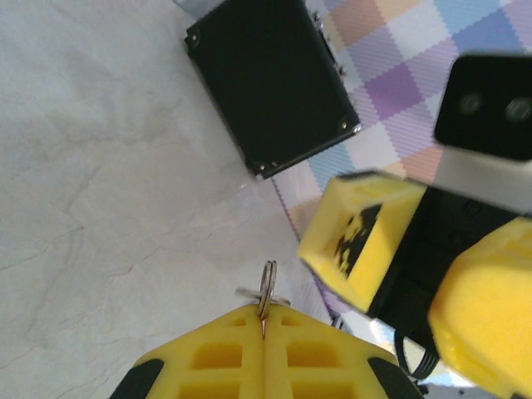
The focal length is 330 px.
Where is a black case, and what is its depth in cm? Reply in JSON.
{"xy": [261, 54], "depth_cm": 53.5}
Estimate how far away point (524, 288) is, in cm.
7.0
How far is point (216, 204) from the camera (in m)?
0.459
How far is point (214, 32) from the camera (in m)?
0.547
